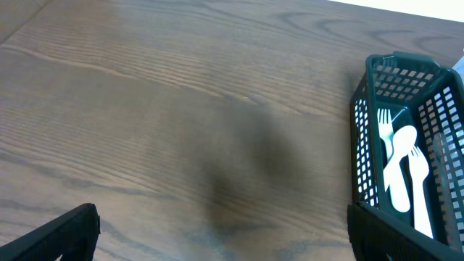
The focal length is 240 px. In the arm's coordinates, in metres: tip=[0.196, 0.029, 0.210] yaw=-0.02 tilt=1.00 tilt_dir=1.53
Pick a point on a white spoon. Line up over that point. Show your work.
White spoon: at (404, 136)
Where the gripper would land: (225, 252)
Offset right in the image ≈ 0.265 m
Offset up in the image ≈ 0.156 m
Image right, in the arm's axes = (cos(yaw), sin(yaw)) = (cos(-0.02), sin(-0.02)) = (1.000, -0.020)
Image up, in the arm's axes = (-sin(yaw), cos(yaw)) = (0.020, 1.000)
Move = offset right × image right + offset up × image up = 0.265 × (1.000, -0.020) + 0.156 × (0.020, 1.000) = (0.268, 0.151) m
Target = tip + move = (0.196, 0.029) + (0.268, 0.151) = (0.464, 0.180) m
Distance to move = √(0.268² + 0.151²) = 0.308 m
Lined up before moving (within 0.02 m)? 0.308 ≥ 0.02, so no
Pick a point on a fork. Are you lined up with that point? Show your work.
Fork: at (419, 170)
Where the gripper would land: (225, 252)
Offset right in the image ≈ 0.269 m
Offset up in the image ≈ 0.104 m
Image right, in the arm's axes = (cos(yaw), sin(yaw)) = (cos(-0.02), sin(-0.02)) = (1.000, -0.020)
Image up, in the arm's axes = (-sin(yaw), cos(yaw)) = (0.020, 1.000)
Move = offset right × image right + offset up × image up = 0.269 × (1.000, -0.020) + 0.104 × (0.020, 1.000) = (0.271, 0.099) m
Target = tip + move = (0.196, 0.029) + (0.271, 0.099) = (0.467, 0.128) m
Distance to move = √(0.271² + 0.099²) = 0.289 m
Lined up (within 0.02 m)? 0.289 ≥ 0.02, so no
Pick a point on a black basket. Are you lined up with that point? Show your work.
Black basket: at (409, 86)
Where the gripper would land: (225, 252)
Offset right in the image ≈ 0.282 m
Offset up in the image ≈ 0.232 m
Image right, in the arm's axes = (cos(yaw), sin(yaw)) = (cos(-0.02), sin(-0.02)) = (1.000, -0.020)
Image up, in the arm's axes = (-sin(yaw), cos(yaw)) = (0.020, 1.000)
Move = offset right × image right + offset up × image up = 0.282 × (1.000, -0.020) + 0.232 × (0.020, 1.000) = (0.287, 0.226) m
Target = tip + move = (0.196, 0.029) + (0.287, 0.226) = (0.483, 0.255) m
Distance to move = √(0.287² + 0.226²) = 0.365 m
Lined up (within 0.02 m)? 0.365 ≥ 0.02, so no
